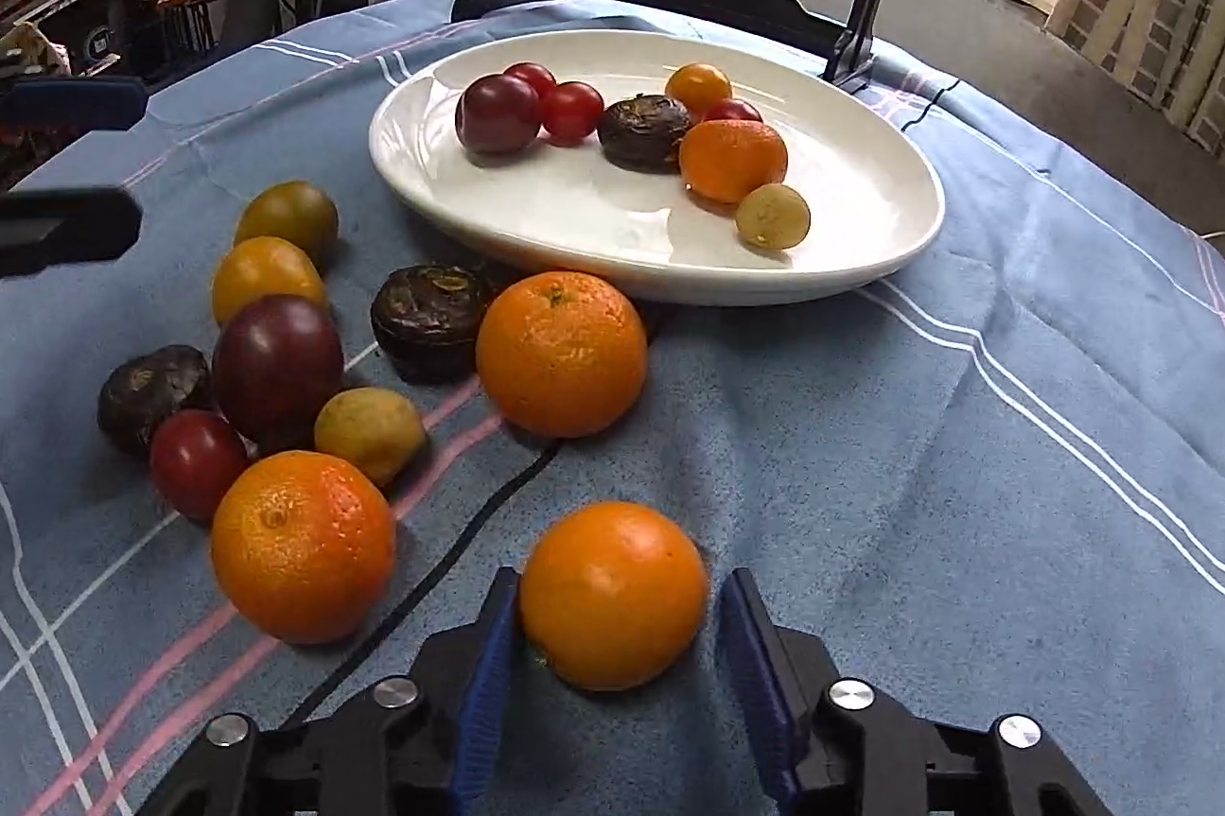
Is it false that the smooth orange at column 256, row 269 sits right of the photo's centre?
yes
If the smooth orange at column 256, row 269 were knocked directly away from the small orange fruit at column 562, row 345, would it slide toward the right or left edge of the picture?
left
